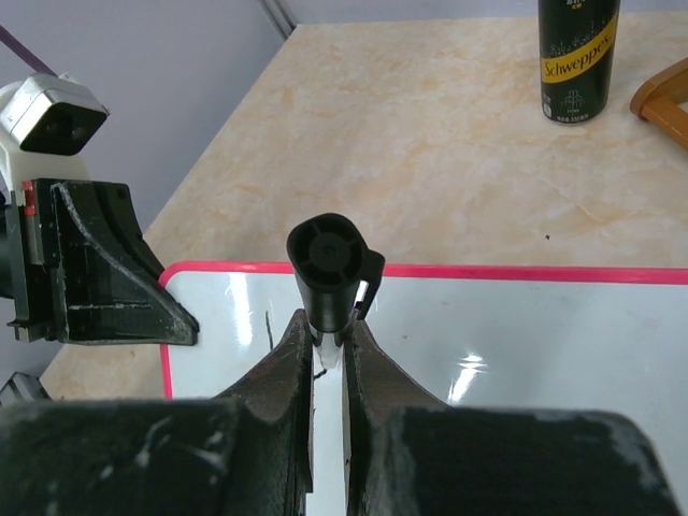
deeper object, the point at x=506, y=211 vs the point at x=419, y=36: the point at x=419, y=36
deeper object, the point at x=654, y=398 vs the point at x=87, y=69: the point at x=87, y=69
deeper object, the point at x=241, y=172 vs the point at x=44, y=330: the point at x=241, y=172
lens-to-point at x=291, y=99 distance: 64.3 cm
